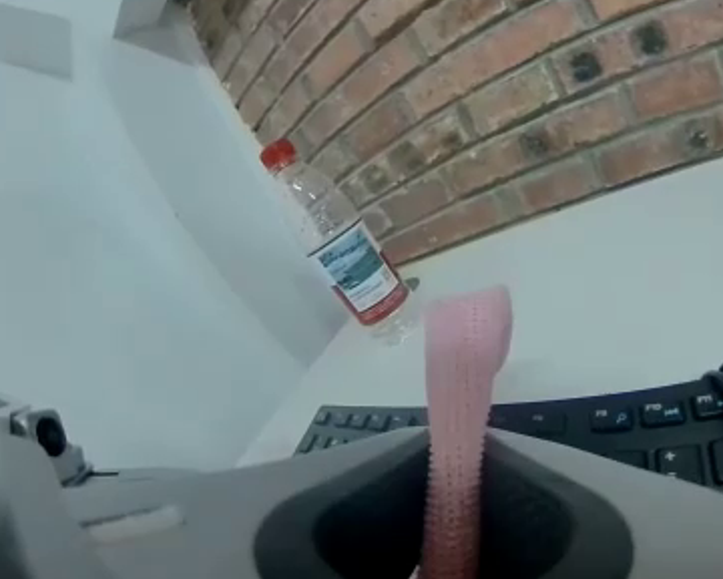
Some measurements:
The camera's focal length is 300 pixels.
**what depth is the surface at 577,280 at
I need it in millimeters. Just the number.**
203

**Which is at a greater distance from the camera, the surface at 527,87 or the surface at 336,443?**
surface at 527,87

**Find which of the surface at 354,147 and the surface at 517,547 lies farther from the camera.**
surface at 354,147

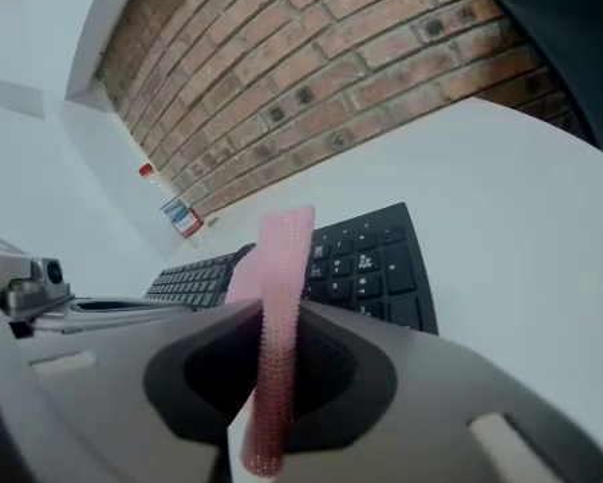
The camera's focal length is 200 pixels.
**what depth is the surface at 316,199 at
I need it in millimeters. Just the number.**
317

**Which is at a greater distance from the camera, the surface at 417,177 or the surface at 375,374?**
surface at 417,177

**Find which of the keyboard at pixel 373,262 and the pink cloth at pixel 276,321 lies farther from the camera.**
keyboard

